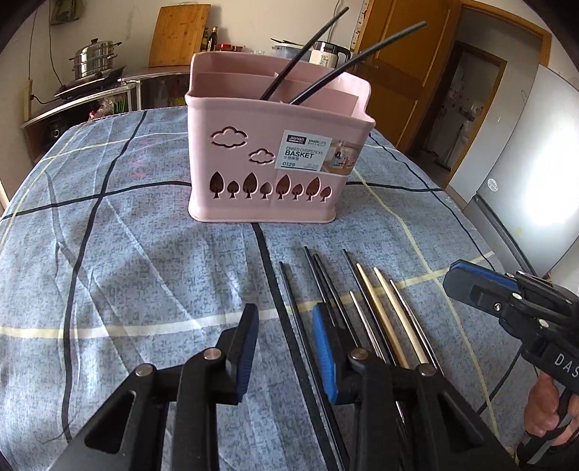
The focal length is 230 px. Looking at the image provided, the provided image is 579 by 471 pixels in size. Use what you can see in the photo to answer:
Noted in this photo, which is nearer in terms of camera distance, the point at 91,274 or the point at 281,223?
the point at 91,274

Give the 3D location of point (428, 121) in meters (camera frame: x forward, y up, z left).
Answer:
(2.517, 1.636, -1.951)

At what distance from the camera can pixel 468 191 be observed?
2.122 metres

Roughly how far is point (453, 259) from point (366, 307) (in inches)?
6.55

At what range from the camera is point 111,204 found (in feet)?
0.592

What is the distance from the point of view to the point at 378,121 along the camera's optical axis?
1.426m

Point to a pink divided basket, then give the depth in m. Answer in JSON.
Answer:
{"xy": [273, 180], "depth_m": 0.187}

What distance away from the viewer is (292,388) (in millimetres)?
117

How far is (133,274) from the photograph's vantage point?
5.52 inches

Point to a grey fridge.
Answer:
(530,162)

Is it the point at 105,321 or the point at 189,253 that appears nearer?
the point at 105,321

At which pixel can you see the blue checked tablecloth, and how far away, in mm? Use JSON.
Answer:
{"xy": [119, 255], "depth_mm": 146}

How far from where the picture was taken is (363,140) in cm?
17.1

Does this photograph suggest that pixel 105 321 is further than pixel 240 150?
No

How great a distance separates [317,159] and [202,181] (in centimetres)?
9.5

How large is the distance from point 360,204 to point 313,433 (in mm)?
238

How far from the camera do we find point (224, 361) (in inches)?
2.80

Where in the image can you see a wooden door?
(399, 67)

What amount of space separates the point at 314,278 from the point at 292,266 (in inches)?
0.79

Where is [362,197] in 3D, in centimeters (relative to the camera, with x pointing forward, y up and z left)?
(27.9, 4.9, -9.3)

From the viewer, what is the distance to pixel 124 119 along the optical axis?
328 mm
